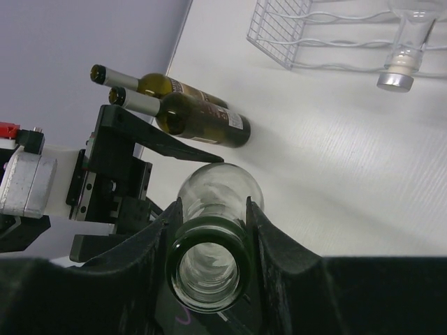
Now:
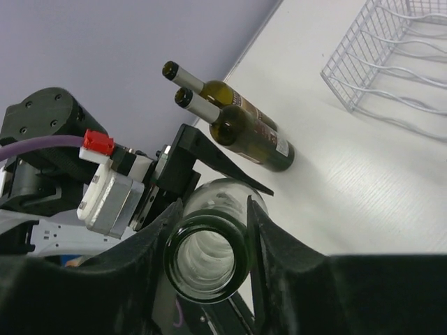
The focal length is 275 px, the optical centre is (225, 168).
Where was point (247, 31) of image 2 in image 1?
[173, 19]
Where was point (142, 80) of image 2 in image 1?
[81, 96]
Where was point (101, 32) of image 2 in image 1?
[19, 56]
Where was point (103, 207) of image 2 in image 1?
moved
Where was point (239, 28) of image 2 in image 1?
[164, 18]
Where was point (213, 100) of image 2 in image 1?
[153, 94]
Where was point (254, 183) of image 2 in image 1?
[206, 158]
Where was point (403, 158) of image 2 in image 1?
[347, 98]
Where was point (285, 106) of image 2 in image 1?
[228, 82]
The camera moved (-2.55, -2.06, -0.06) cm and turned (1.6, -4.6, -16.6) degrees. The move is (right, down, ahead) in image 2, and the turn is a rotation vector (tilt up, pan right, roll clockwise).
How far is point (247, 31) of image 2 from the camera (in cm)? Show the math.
Same point in image 1: (173, 19)
Lens distortion: small
With the camera's turn undone = (173, 19) rotated by (-1.6, 4.6, 16.6) degrees = (238, 24)
Disparity in x = 238 − 247 = -9 px, too small to triangulate
Estimated depth ≈ 79.5 cm
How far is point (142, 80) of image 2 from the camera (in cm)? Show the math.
Same point in image 1: (81, 96)
Lens distortion: small
With the camera's turn undone = (81, 96) rotated by (-1.6, 4.6, 16.6) degrees = (133, 73)
Disparity in x = 133 − 142 = -9 px, too small to triangulate
Estimated depth ≈ 72.1 cm
